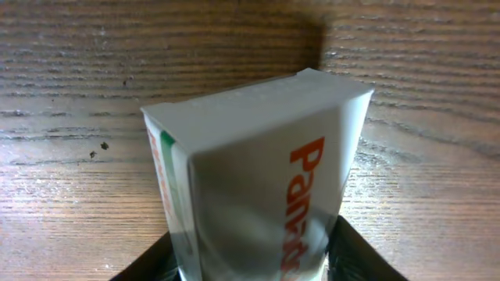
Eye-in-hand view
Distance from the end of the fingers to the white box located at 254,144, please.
About 5.4 centimetres
